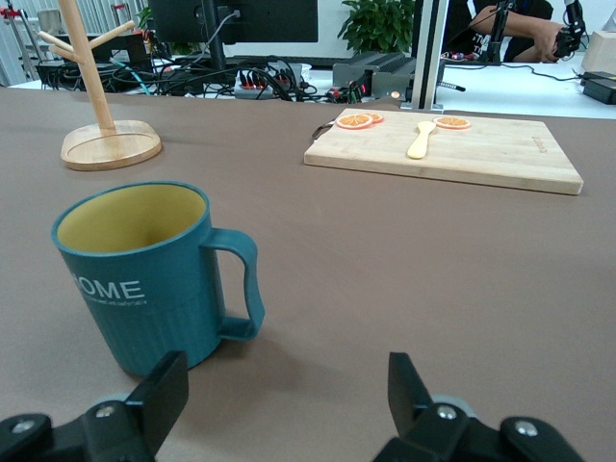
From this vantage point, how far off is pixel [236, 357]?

24.2 centimetres.

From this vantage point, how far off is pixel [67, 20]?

54.4 centimetres.

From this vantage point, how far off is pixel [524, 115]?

68.7 centimetres.

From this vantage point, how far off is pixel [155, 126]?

67.2 centimetres.

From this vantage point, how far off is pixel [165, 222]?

25.4 centimetres.

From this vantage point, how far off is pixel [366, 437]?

19.5 centimetres.

